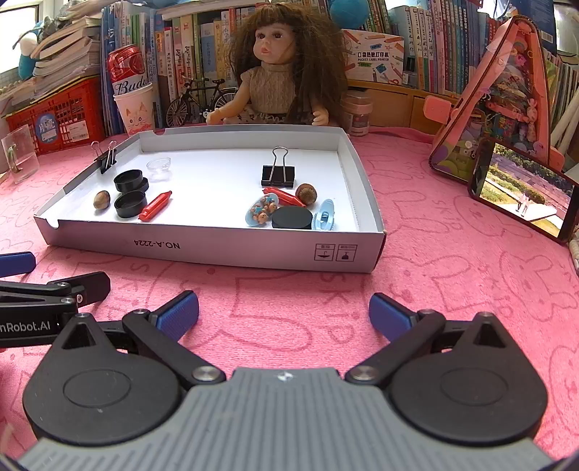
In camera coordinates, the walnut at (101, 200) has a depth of 23 centimeters.
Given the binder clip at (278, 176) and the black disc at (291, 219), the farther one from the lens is the binder clip.
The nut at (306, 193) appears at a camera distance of 24 centimeters.
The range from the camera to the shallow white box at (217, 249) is 17 centimeters.
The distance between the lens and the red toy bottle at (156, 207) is 22 centimeters.
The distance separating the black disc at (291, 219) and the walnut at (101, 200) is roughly 19 centimeters.
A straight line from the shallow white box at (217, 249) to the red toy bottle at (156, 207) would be 10 centimeters long.
